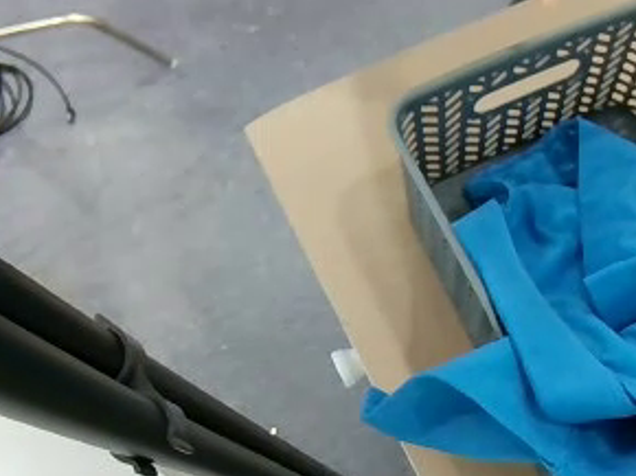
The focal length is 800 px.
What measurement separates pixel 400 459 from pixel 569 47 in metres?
1.012

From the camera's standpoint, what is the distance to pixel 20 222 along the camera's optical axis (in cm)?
164.6

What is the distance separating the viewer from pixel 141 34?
1787 millimetres

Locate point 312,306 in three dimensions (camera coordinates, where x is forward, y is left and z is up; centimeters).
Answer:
(149.8, 1.0, -12.7)

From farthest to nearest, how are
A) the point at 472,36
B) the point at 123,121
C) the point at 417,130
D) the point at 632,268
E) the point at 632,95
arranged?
1. the point at 123,121
2. the point at 472,36
3. the point at 632,95
4. the point at 417,130
5. the point at 632,268

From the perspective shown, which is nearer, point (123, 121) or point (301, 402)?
point (301, 402)

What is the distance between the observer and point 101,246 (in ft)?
5.245

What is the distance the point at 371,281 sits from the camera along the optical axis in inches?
22.48

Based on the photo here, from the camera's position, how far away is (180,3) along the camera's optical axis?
1.806 meters

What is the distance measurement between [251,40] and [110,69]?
0.329m

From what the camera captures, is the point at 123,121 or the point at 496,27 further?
the point at 123,121

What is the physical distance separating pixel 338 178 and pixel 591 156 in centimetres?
19.0

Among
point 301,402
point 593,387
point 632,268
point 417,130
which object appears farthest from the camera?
point 301,402

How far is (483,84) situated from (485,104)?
24 mm

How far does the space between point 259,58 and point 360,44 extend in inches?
8.70

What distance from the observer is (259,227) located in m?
1.570

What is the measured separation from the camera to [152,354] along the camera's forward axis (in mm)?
1503

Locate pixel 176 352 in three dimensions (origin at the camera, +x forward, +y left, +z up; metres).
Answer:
(1.497, 0.271, -0.216)

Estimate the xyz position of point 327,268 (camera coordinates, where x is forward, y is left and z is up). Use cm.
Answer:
(57.9, -0.7, -2.2)

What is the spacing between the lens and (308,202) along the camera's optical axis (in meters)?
0.601

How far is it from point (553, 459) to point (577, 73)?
0.286 m

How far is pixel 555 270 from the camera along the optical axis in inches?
19.30

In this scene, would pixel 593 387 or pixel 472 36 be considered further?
pixel 472 36
